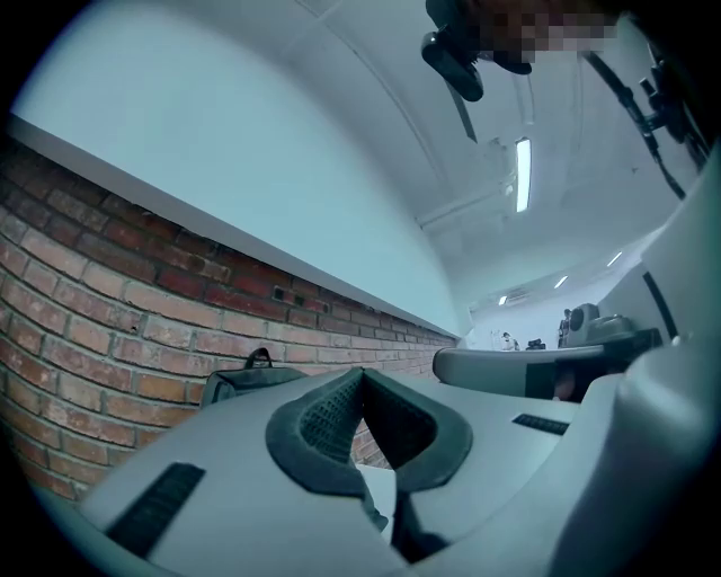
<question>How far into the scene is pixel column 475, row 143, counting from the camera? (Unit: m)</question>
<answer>About 1.412 meters.</answer>
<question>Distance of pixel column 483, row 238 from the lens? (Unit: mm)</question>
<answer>I'd say 2811 millimeters.</answer>
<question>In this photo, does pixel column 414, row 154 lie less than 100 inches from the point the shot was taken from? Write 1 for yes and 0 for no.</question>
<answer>1</answer>
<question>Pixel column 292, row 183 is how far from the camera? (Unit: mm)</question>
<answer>Estimated at 477 millimeters.</answer>
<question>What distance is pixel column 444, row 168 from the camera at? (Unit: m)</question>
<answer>That's 1.771 meters.</answer>
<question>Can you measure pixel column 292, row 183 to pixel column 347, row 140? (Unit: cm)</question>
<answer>It's about 93.9 centimeters.</answer>
